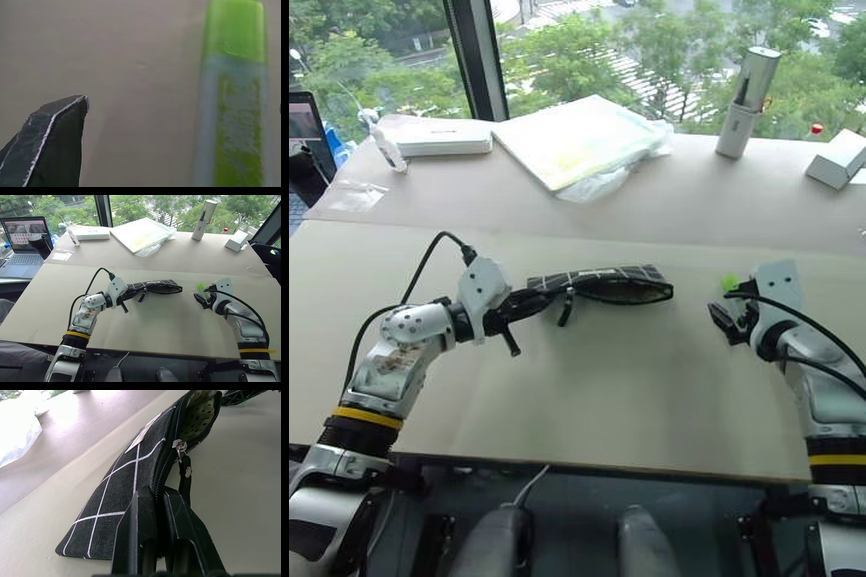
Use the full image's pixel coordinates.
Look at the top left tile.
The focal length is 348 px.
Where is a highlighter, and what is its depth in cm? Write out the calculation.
Position in the image: (234, 140)
Opposite edges: (197, 134), (265, 139)
Size in the image = sqrt((265 - 197)**2 + (139 - 134)**2) = 68 px
Real size ~ 2.2 cm
Depth = focal length * real size / size in the image = 348 * 2.2 / 68 = 11.3 cm
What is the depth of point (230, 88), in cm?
11.8
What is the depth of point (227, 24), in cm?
13.2
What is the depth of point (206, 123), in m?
0.110
